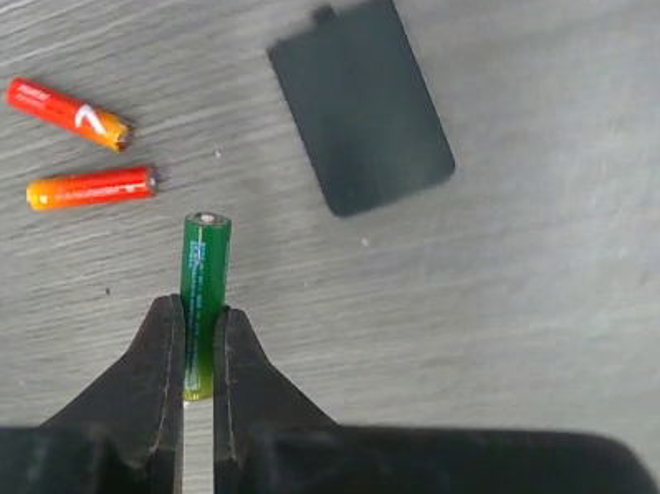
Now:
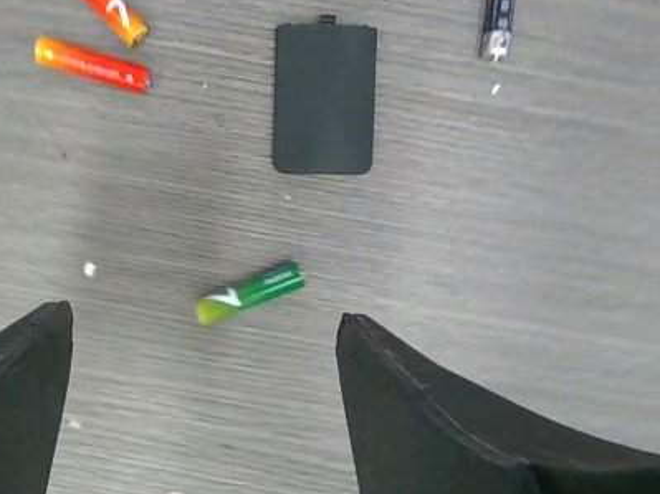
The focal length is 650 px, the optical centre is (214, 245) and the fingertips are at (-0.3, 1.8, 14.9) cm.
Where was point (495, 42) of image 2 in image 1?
out of view
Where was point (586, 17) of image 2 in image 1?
out of view
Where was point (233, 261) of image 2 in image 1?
[332, 340]
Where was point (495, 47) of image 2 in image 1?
out of view
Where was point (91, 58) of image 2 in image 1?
[88, 182]
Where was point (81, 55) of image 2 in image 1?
[77, 183]
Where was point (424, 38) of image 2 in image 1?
out of view
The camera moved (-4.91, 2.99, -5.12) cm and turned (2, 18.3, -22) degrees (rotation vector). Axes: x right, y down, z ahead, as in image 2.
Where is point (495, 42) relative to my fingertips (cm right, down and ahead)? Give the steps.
Match in image 1: out of view, so can't triangulate
Estimated depth ~ 24.1 cm
Right of the camera = (x - centre x) * depth / focal length = (495 - 214) * 24.1 / 650 = 10.4 cm
Down from the camera = (y - centre y) * depth / focal length = (42 - 245) * 24.1 / 650 = -7.5 cm
Offset = (right, down, depth) - fingertips = (10.4, -7.5, 24.1) - (-0.3, 1.8, 14.9) = (10.7, -9.3, 9.2) cm
Would the fingertips close on that exact spot? no
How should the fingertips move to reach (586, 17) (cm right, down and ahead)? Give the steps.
Match in image 1: out of view, so can't triangulate
Estimated depth ~ 24.8 cm
Right of the camera ~ 14.4 cm
Down from the camera ~ -8.8 cm
Offset = (right, down, depth) - fingertips = (14.4, -8.8, 24.8) - (-0.3, 1.8, 14.9) = (14.7, -10.6, 9.9) cm
Would the fingertips close on that exact spot? no
